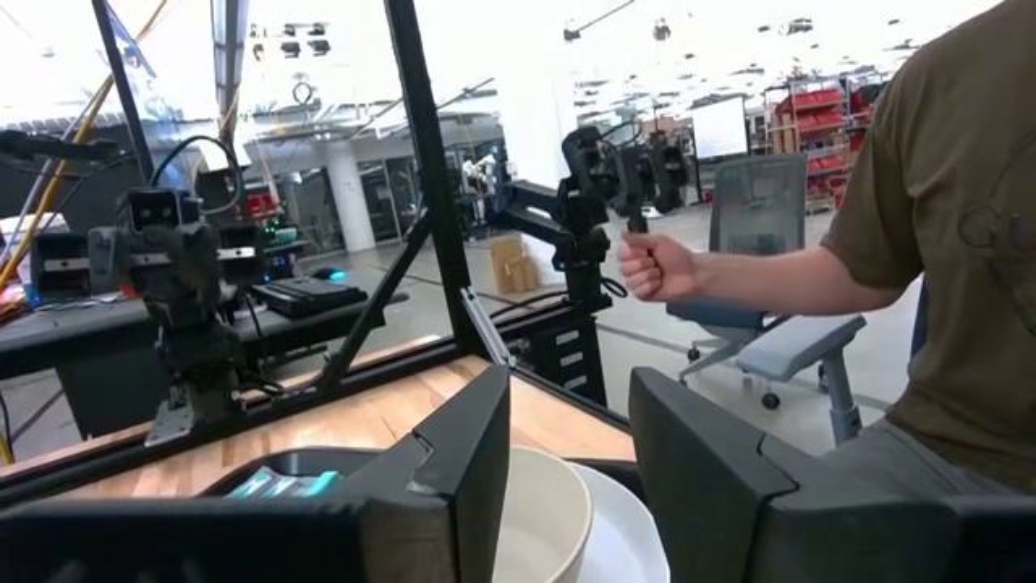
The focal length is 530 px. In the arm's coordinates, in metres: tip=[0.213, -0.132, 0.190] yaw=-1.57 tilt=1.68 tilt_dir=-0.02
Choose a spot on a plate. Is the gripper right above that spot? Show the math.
Plate: at (624, 557)
Where the gripper would land: below the picture
Offset right in the picture ~ 0.023 m
Offset up in the picture ~ 0.194 m
Picture right, in the arm's axes = (cos(yaw), sin(yaw)) = (cos(-1.57), sin(-1.57)) = (0.001, -1.000)
Picture up, in the arm's axes = (-sin(yaw), cos(yaw)) = (1.000, 0.001)
Move = offset right * picture right + offset up * picture up = 0.023 * (0.001, -1.000) + 0.194 * (1.000, 0.001) = (0.194, -0.023) m
Target = tip + move = (0.213, -0.132) + (0.194, -0.023) = (0.407, -0.155) m
Length of the move = sqrt(0.194**2 + (-0.023)**2) = 0.195 m
Lined up (within 0.02 m)? 0.195 >= 0.02, so no
